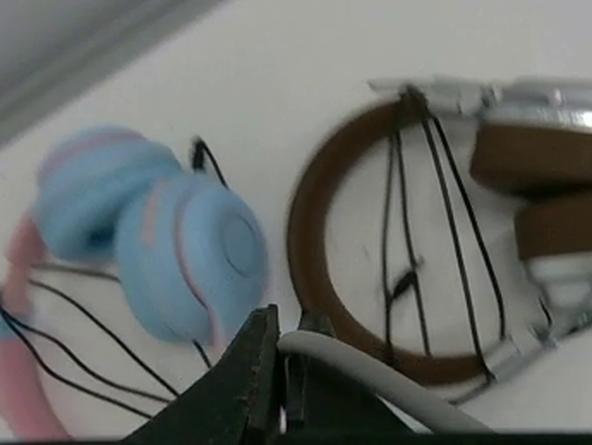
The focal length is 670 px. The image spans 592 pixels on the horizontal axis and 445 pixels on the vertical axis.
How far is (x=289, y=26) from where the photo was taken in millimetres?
421

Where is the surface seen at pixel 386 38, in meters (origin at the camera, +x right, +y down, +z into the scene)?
(0.053, -0.106, 0.391)

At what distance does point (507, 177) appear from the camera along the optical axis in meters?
0.28

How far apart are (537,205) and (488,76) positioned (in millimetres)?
112

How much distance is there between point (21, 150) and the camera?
495 millimetres

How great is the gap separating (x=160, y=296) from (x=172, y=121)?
5.82 inches

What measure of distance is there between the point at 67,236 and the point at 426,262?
0.652 feet

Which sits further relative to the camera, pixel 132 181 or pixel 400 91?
pixel 132 181

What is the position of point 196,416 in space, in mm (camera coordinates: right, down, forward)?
(-13, 25, 87)

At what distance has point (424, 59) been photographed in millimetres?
379

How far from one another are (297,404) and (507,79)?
30.4 cm

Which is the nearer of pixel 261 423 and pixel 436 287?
pixel 261 423

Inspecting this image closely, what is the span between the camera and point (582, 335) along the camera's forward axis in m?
0.32

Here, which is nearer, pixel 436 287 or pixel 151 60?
pixel 436 287

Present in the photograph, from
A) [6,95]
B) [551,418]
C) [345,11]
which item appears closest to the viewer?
[551,418]

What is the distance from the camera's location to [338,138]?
346 millimetres

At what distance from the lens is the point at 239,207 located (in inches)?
14.40

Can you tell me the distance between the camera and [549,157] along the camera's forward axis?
0.895ft

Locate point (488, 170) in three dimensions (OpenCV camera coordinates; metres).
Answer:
(0.083, -0.022, 0.289)

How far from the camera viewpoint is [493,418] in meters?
0.33

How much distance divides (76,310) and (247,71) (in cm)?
19.0

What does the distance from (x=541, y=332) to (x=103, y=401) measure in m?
0.27

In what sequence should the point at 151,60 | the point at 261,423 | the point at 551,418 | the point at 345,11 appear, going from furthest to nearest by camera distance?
the point at 151,60 > the point at 345,11 > the point at 551,418 > the point at 261,423
